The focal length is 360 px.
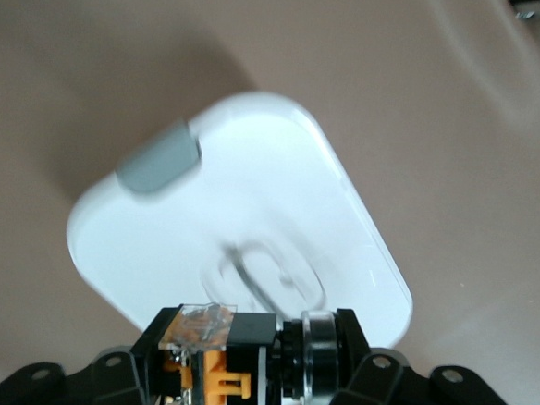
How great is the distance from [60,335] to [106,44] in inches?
15.57

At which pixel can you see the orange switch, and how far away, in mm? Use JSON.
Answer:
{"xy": [223, 374], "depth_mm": 119}

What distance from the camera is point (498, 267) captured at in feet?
1.966

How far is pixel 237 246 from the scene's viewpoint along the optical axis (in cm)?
32.1

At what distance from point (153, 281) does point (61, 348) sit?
309 mm

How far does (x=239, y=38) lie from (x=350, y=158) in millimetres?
202

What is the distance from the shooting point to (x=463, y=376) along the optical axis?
0.101 metres

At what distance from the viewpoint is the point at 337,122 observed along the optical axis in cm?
44.7

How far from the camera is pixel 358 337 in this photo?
131mm

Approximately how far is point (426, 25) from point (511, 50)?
12.7cm

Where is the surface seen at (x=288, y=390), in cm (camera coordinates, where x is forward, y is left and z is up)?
(12.6, -0.7, -6.7)

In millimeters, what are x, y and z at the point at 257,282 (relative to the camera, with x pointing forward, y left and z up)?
(340, 12, -75)

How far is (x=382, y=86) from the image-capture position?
0.437 meters

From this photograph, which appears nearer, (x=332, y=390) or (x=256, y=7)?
(x=332, y=390)

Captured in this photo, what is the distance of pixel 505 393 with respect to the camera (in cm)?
75.7

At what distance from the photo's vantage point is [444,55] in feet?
1.420

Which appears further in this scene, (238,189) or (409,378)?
(238,189)

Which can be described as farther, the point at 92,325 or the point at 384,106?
the point at 92,325
